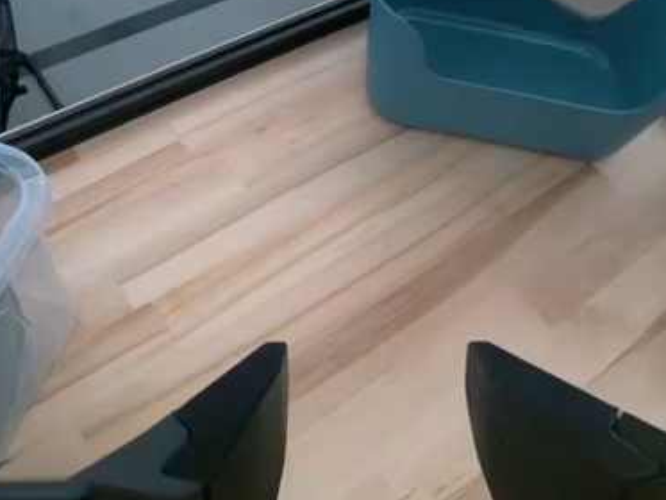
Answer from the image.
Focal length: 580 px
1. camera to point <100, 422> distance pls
0.369 meters.
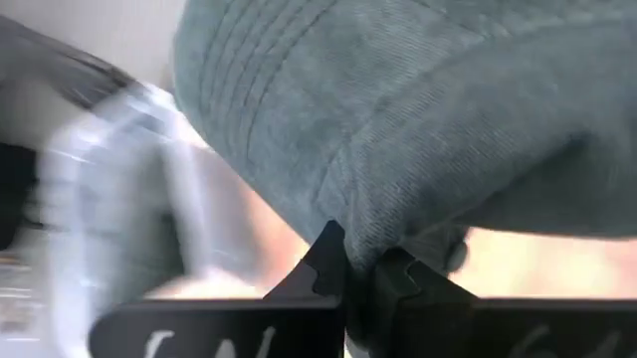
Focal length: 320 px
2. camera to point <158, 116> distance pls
0.349 meters.
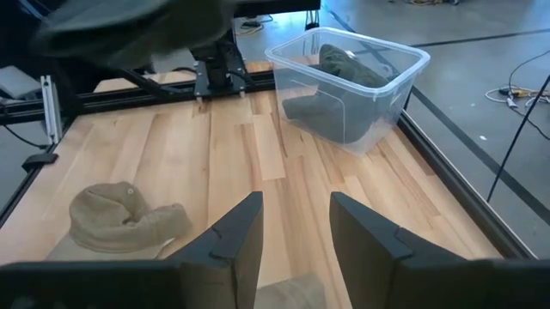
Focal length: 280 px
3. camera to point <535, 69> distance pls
2.397 meters.
